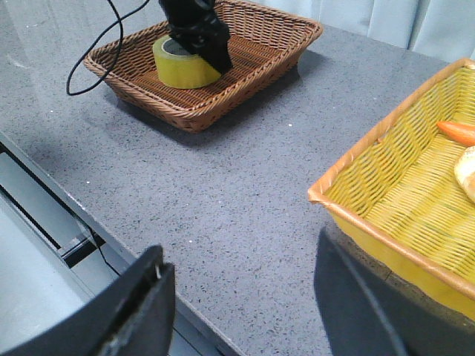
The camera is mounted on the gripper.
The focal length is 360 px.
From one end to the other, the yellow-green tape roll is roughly 94 millimeters.
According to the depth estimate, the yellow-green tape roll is 561 millimeters from the camera.
